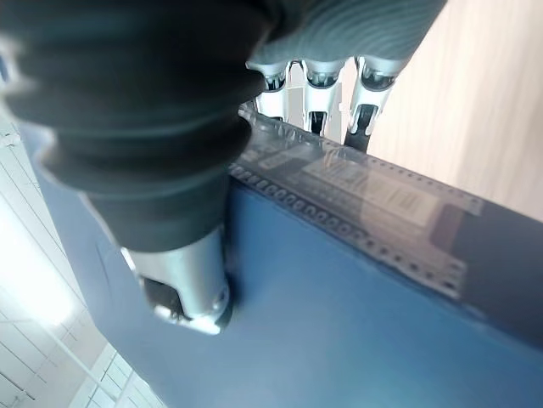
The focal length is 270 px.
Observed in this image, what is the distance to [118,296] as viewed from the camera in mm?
213

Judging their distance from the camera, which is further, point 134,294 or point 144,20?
point 134,294

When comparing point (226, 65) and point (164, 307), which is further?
point (164, 307)

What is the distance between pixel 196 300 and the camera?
95 millimetres

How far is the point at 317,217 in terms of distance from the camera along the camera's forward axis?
0.09 metres

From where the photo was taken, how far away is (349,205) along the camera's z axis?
9.7cm

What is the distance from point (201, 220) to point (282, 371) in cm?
9.4

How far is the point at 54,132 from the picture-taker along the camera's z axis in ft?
0.20

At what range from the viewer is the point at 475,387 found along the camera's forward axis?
0.08 metres

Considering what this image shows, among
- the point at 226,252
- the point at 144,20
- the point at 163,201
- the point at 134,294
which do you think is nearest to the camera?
the point at 144,20

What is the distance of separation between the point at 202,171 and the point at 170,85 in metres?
0.02

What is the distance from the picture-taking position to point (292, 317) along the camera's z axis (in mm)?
97

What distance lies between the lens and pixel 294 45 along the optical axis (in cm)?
8.1

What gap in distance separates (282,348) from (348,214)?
0.215 ft

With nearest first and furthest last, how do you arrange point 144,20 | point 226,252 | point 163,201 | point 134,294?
1. point 144,20
2. point 163,201
3. point 226,252
4. point 134,294

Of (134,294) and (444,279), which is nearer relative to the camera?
(444,279)

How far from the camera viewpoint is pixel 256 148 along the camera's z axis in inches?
4.83

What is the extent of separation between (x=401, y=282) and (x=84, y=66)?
0.09 metres

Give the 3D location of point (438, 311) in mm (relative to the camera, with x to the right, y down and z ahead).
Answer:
(49, 26, 74)

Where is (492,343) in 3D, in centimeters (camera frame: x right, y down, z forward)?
(6.0, 3.3, 6.9)

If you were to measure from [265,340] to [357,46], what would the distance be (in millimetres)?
116

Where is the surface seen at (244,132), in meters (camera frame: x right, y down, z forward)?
(-0.004, -0.023, 0.074)

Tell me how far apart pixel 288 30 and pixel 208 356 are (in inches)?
6.75
